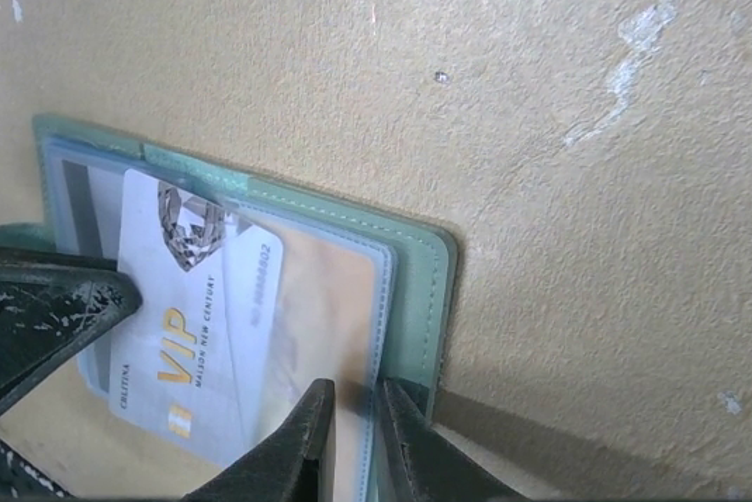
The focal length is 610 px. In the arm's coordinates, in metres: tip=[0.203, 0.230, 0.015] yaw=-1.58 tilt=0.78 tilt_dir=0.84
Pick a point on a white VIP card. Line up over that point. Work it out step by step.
White VIP card: pixel (201, 260)
Going straight down, the gripper lands at: (363, 383)
Error right in the image ≈ -0.052 m
Error up in the image ≈ 0.023 m
Image right, in the arm's axes = (cos(yaw), sin(yaw)) = (cos(-1.58), sin(-1.58)) = (-0.009, -1.000)
Image up, in the arm's axes = (-sin(yaw), cos(yaw)) = (1.000, -0.009)
Move = error right · image right + error up · image up = -0.052 · (-0.009, -1.000) + 0.023 · (1.000, -0.009) = (0.023, 0.052) m
New position = tip + move = (0.203, 0.230) + (0.023, 0.052) = (0.226, 0.282) m
Length of the move = √(0.023² + 0.052²) = 0.057 m
Lined up already (within 0.02 m)? 0.057 ≥ 0.02, so no
